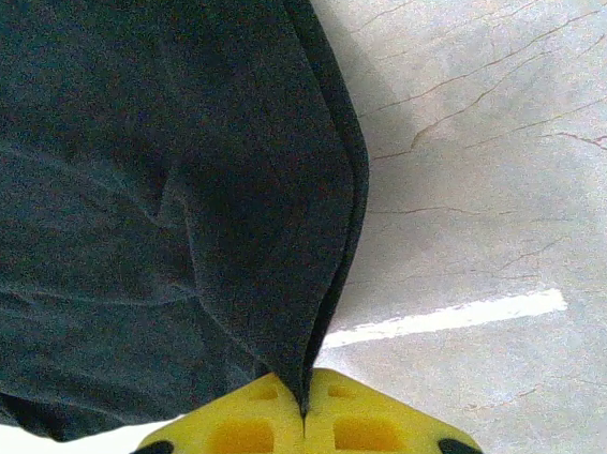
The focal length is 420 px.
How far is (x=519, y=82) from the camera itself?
0.124 m

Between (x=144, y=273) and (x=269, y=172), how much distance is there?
86 millimetres

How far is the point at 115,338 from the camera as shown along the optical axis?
0.742ft

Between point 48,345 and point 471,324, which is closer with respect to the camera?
point 471,324

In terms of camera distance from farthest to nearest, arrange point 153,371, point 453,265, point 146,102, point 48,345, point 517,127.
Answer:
point 48,345, point 153,371, point 146,102, point 453,265, point 517,127

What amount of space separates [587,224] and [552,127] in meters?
0.032

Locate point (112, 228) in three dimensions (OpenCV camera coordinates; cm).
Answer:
(-9.2, 0.1, 20.0)

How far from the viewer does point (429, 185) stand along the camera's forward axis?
0.142 m

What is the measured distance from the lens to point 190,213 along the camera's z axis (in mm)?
168

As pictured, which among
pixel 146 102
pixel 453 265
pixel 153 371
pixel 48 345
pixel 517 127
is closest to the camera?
pixel 517 127

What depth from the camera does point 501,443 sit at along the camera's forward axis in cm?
16.4

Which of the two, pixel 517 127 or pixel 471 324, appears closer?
pixel 517 127

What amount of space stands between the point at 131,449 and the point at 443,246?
0.243 metres

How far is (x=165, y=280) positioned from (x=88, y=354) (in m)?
0.090

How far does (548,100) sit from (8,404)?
36.0cm

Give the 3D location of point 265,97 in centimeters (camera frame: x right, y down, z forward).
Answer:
(-1.3, -4.6, 14.9)

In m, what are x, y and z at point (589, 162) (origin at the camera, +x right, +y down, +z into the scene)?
(0.083, -0.019, 0.123)

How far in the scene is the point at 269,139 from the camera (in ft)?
0.505

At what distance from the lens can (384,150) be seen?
144 mm

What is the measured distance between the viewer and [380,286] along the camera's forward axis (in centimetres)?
16.2

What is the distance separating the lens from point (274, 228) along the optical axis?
0.537 ft

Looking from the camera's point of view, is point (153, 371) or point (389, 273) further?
point (153, 371)

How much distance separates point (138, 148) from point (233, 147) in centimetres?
4.5
